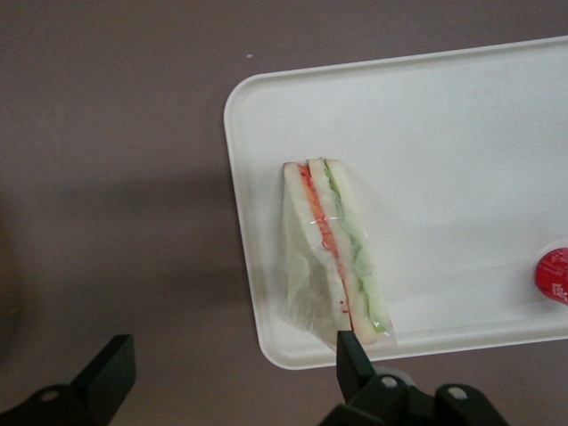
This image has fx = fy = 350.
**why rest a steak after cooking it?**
Resting lets the juices settle back into the meat so less runs out when you cut it.

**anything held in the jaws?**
no, nothing held

**What's the depth to the tray at pixel (x=463, y=134)?**
Maybe 28.9 cm.

**Looking at this photo, what's the depth of the sandwich at pixel (x=334, y=252)?**
Estimated at 25.1 cm.

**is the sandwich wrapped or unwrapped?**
wrapped in clear plastic

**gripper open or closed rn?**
The gripper is open, with a wide gap between its two black fingers.

